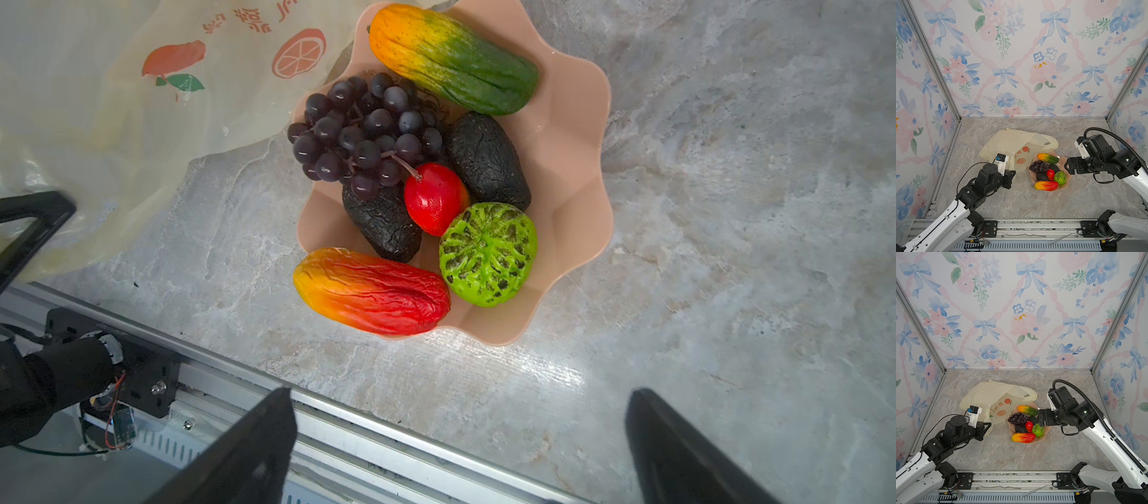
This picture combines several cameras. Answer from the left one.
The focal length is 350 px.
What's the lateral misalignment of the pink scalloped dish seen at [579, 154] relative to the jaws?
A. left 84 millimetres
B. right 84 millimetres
B.
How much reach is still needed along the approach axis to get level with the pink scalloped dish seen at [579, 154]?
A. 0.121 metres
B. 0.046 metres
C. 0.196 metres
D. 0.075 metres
C.
